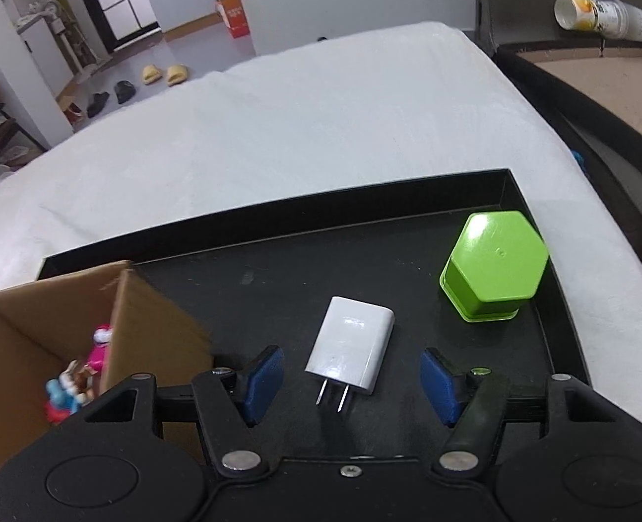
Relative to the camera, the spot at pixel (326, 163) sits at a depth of 12.2in.
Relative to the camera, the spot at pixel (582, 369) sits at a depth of 5.6in.
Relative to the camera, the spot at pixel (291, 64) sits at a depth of 17.3in.
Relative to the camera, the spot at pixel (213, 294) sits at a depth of 10.0in.
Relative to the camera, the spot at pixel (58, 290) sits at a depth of 6.5in.
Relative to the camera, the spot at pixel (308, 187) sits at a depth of 11.8in.
